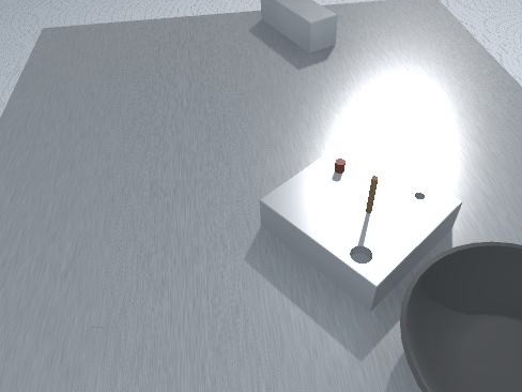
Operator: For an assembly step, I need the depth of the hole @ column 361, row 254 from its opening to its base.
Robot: roughly 0.8 centimetres
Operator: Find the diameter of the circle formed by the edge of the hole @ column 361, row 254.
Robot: roughly 1.4 centimetres
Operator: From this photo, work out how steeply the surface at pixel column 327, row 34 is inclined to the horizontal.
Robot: roughly 90°
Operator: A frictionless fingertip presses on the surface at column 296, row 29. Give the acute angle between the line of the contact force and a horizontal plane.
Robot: roughly 0°
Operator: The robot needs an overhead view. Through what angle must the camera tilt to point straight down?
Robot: roughly 44°
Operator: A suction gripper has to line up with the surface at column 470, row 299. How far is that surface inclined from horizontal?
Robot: roughly 30°
